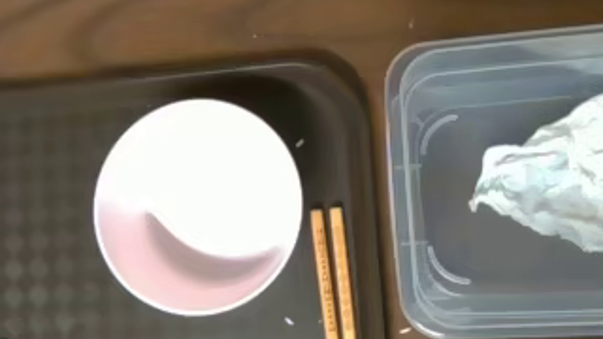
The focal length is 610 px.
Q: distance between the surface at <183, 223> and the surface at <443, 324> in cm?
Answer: 16.9
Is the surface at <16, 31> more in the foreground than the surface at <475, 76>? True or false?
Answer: False
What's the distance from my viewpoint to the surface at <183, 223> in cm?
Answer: 38.3
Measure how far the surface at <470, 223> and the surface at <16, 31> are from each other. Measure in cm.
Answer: 33.2
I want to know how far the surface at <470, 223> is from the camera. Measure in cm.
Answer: 35.8
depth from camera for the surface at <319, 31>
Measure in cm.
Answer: 39.3
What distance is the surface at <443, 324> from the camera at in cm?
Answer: 35.4
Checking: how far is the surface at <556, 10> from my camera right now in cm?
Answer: 37.0
